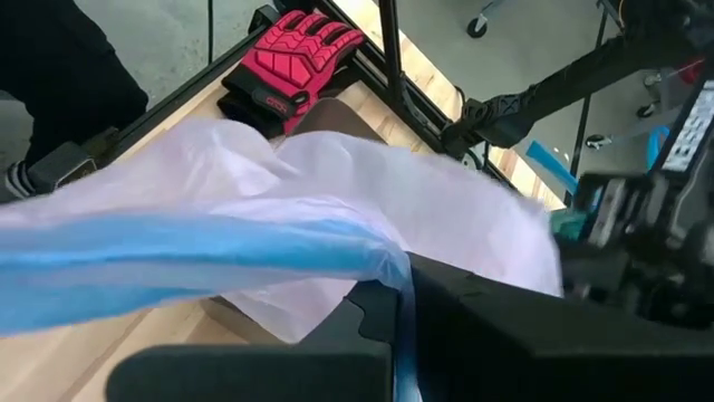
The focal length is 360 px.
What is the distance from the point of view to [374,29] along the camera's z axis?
2.222 feet

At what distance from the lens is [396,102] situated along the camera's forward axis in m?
0.650

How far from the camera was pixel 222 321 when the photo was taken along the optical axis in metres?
0.409

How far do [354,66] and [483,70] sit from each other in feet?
6.324

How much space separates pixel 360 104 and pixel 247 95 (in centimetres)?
22.5

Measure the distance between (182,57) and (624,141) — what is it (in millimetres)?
3339

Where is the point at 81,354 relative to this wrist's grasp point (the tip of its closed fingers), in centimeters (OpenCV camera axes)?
(-27.7, 12.8, 23.5)

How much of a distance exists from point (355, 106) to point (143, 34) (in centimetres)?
107.7

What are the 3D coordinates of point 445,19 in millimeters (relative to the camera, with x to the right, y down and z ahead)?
(540, -1136, 2230)

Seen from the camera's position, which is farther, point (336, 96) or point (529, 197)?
point (529, 197)

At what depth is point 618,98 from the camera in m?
3.205

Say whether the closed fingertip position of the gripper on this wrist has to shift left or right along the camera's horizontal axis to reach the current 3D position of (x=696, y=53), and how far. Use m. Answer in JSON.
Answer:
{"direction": "right", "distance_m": 0.311}

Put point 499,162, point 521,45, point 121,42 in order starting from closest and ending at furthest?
1. point 499,162
2. point 121,42
3. point 521,45

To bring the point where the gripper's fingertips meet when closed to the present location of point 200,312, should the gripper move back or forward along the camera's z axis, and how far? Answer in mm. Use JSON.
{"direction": "forward", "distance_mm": 299}

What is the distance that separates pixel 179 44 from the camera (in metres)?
1.319

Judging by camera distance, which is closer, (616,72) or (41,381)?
(41,381)

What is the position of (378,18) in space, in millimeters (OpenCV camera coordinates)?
(39, -354, 691)

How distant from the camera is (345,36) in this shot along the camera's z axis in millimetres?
543

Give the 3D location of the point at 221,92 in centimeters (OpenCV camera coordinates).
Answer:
(-19.0, -15.3, 49.8)

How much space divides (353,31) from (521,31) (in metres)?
2.660

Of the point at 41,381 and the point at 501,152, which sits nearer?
the point at 41,381

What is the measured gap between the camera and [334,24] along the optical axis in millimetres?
561

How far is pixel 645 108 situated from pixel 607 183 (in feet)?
13.282

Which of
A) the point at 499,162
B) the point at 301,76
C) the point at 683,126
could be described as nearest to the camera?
the point at 683,126

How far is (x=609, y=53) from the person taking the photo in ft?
1.365

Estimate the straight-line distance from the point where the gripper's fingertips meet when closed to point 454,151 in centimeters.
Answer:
60.6

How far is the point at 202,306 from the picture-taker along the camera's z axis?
1.340ft
